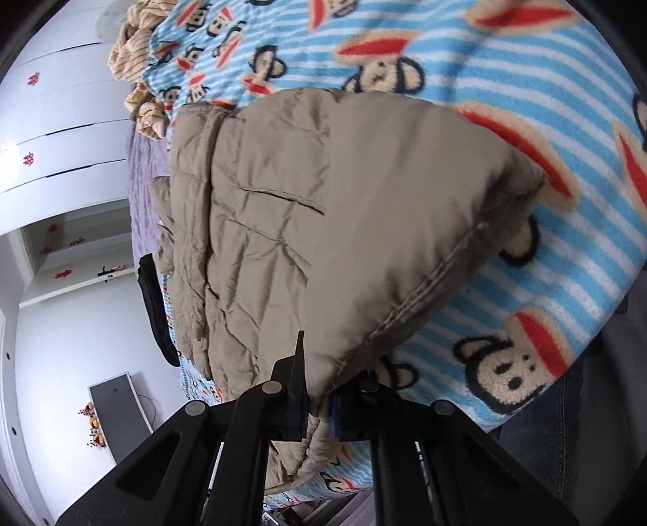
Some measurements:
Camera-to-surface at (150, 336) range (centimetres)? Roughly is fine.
About 185 centimetres

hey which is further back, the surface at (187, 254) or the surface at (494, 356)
The surface at (187, 254)

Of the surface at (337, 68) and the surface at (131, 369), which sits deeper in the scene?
The surface at (131, 369)

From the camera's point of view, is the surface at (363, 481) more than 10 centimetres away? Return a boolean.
True

